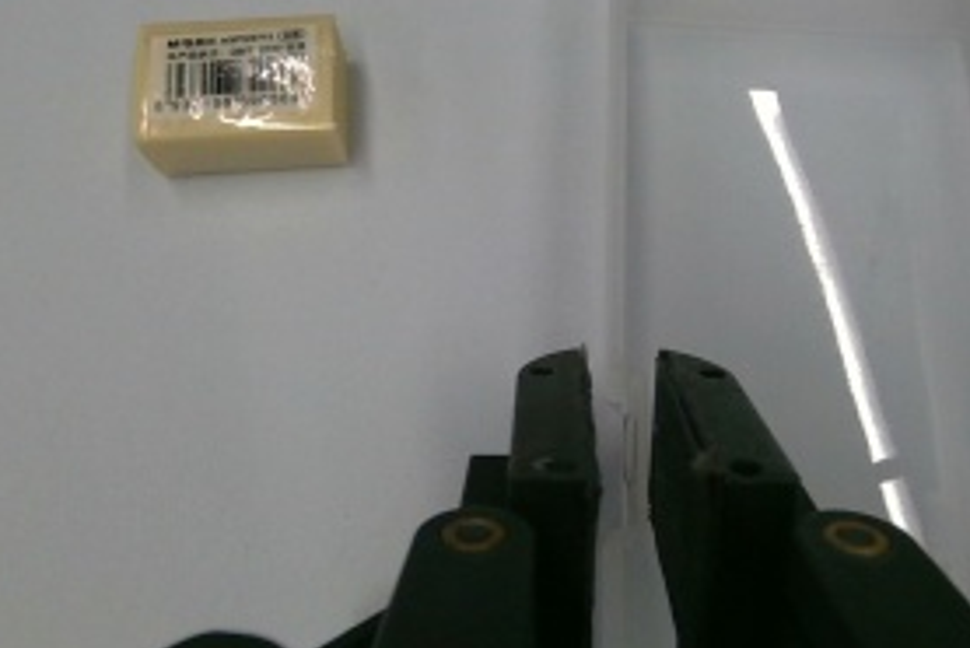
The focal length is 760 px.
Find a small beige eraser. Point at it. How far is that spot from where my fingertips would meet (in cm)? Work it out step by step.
Where the fingertips would meet: at (601, 401), depth ≈ 11.2 cm
Small beige eraser: at (239, 82), depth ≈ 12.3 cm
Forward = object depth - fingertip depth = 12.3 - 11.2 = 1.1 cm
Right of the fingertips ≈ -5.8 cm
Down from the fingertips ≈ -5.1 cm
Straight-line distance = √(forward² + right² + down²) = √(1.1² + (-5.8)² + (-5.1)²) = 7.8 cm
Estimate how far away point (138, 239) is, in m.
0.129
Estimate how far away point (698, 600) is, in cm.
7.2
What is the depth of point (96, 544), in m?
0.115
